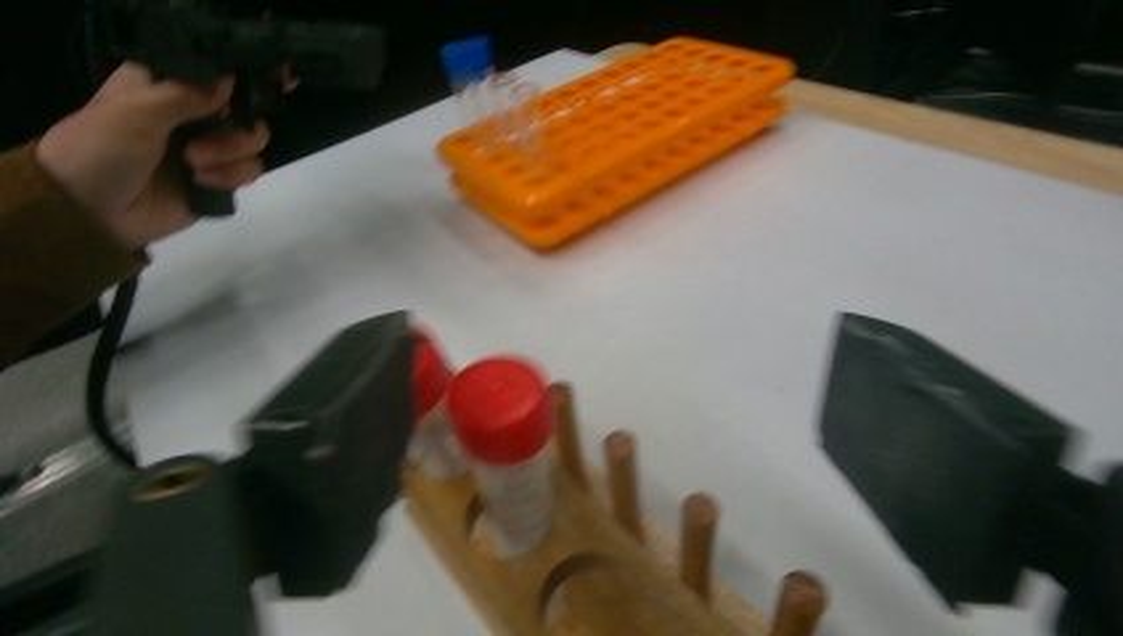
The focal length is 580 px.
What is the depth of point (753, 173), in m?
0.40
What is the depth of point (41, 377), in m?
1.43
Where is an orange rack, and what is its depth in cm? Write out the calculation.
Pixel: (644, 117)
Opposite edges: (472, 204), (792, 63)
Size in pixels = √((792 - 472)² + (204 - 63)²) = 350 px
True size ≈ 25.1 cm
Distance from the camera = focal length × true size / size in pixels = 580 × 25.1 / 350 = 41.6 cm
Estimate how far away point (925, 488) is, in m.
0.07
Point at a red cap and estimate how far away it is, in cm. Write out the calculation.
Pixel: (496, 390)
Opposite edges: (499, 356), (499, 462)
Size in pixels = 462 - 356 = 106 px
True size ≈ 2.2 cm
Distance from the camera = focal length × true size / size in pixels = 580 × 2.2 / 106 = 12.0 cm
